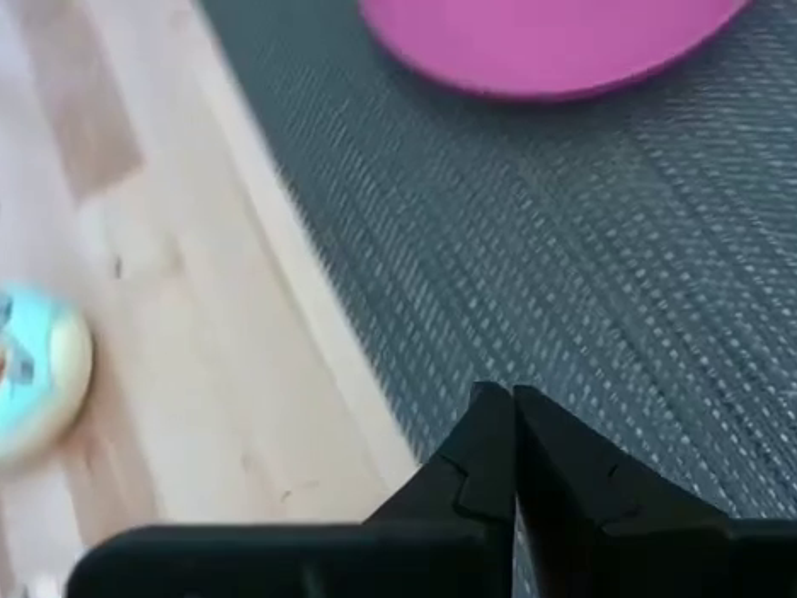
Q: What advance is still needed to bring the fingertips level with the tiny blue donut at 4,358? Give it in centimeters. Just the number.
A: 12.5
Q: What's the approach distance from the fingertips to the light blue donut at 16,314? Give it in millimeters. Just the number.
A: 136
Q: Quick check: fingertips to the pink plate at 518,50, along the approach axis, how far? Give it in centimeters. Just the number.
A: 19.0
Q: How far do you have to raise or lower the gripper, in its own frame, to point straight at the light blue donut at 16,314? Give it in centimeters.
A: down 3.3
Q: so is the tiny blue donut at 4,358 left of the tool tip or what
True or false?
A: True.
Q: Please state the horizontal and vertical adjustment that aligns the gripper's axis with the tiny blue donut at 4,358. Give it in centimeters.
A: left 21.3 and down 5.0
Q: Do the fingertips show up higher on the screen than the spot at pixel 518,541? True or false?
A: True.
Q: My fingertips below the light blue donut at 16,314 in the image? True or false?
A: True.
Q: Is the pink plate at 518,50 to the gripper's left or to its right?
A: right
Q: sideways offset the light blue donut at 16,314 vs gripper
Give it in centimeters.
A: left 21.1
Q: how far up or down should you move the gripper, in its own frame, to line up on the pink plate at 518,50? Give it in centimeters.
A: up 7.9
